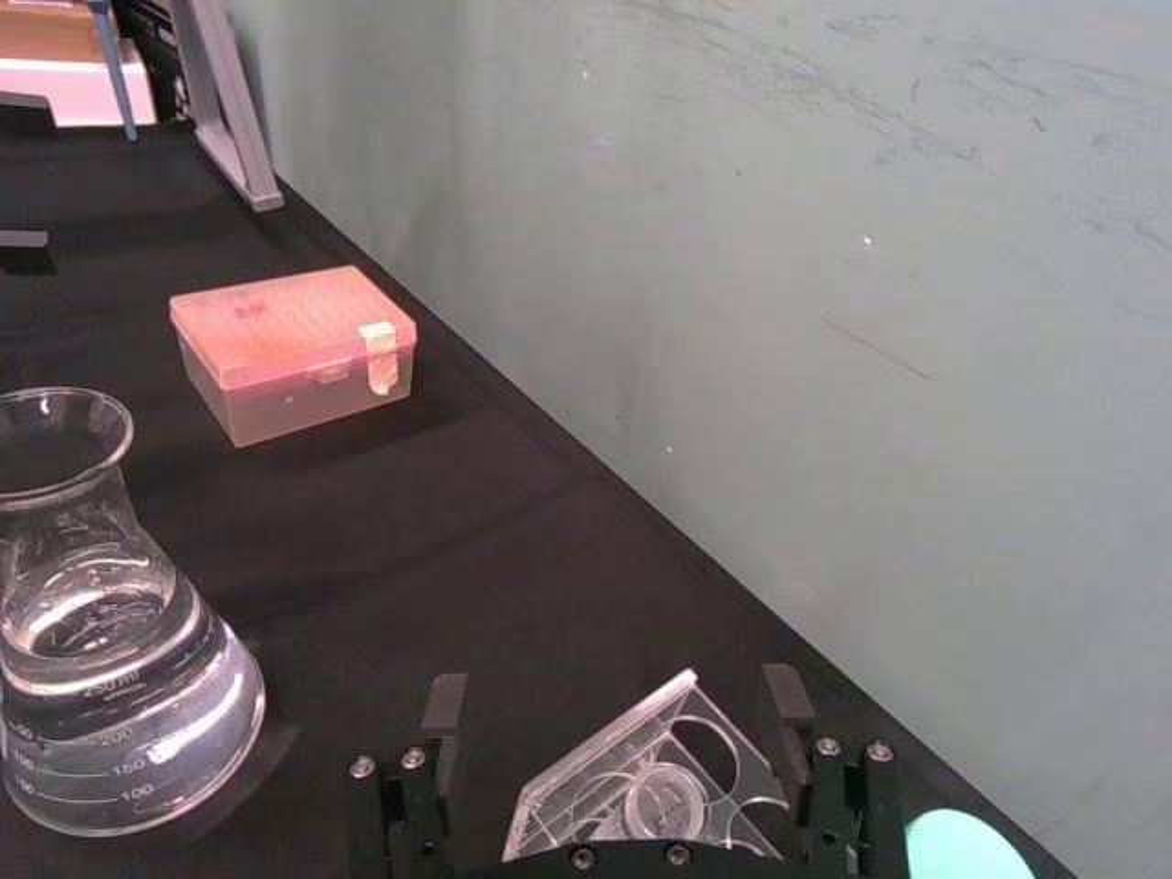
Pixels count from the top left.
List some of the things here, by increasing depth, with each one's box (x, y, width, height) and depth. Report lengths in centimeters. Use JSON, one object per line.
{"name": "glass Erlenmeyer flask", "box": [0, 388, 264, 449], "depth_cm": 22.3}
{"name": "pink pipette tip box", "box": [170, 266, 248, 181], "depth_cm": 38.7}
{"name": "gray metal stand", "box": [170, 0, 114, 212], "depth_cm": 58.3}

